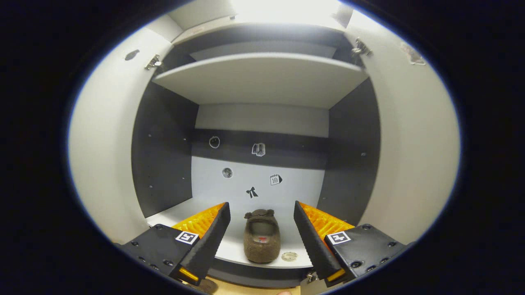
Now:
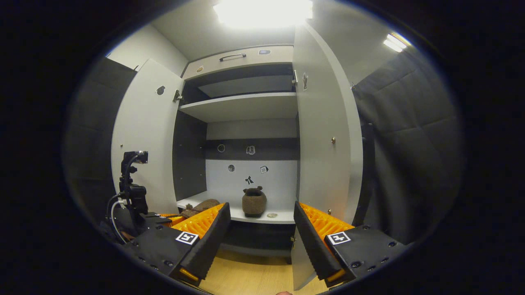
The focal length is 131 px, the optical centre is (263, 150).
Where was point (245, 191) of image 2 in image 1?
[249, 216]
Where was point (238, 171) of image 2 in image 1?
[237, 177]
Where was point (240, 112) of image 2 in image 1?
[251, 88]
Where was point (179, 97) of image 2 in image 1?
[157, 64]
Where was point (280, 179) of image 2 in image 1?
[297, 194]
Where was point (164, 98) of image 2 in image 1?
[133, 63]
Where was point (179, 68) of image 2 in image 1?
[170, 33]
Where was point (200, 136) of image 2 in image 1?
[186, 122]
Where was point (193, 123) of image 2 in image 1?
[175, 103]
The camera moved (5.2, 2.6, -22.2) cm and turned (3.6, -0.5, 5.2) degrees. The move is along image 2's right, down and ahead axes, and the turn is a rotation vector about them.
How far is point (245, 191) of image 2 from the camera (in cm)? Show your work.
Match in image 1: (249, 216)
Lens distortion: too large to triangulate
Depth ≈ 48.3 cm
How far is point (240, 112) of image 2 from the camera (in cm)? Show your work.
Match in image 1: (251, 88)
Lens distortion: too large to triangulate
Depth ≈ 55.0 cm
